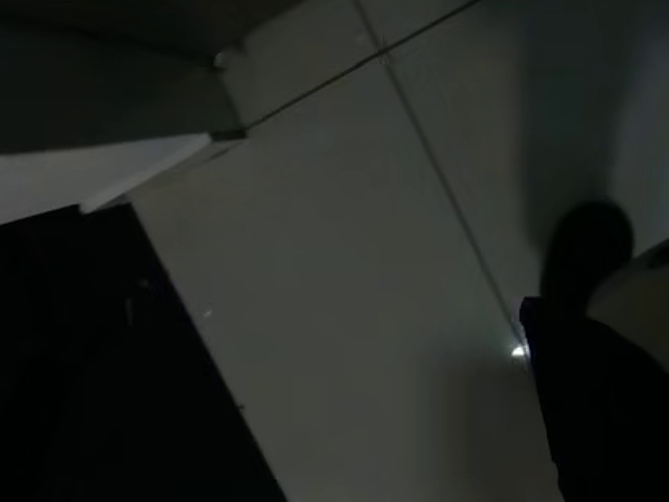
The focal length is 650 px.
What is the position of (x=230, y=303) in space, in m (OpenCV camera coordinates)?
(-0.115, 0.058, 0.706)

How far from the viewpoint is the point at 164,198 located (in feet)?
2.27

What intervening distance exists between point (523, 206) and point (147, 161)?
34.8 centimetres

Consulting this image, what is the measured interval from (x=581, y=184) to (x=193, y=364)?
17.65 inches

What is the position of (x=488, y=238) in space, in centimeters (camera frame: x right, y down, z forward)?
(14.7, -1.1, 63.9)

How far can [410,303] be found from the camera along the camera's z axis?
26.34 inches

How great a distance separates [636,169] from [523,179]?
0.10m

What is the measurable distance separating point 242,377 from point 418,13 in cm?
42.3

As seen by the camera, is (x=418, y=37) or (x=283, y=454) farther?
(x=283, y=454)

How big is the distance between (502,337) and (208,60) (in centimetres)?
40.0

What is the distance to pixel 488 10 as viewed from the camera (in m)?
0.58

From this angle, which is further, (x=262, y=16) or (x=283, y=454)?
(x=283, y=454)

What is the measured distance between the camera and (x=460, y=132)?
2.028 feet

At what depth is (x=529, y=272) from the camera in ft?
2.10

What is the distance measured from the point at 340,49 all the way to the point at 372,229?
0.18 meters

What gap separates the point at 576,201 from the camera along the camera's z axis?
61.6 centimetres

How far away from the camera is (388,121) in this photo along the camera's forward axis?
2.058 ft

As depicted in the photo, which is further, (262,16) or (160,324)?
(160,324)

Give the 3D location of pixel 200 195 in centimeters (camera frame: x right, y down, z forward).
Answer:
(-14.3, -5.9, 68.1)

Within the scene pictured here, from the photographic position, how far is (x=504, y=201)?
24.68 inches

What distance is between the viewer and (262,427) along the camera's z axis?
2.417 feet
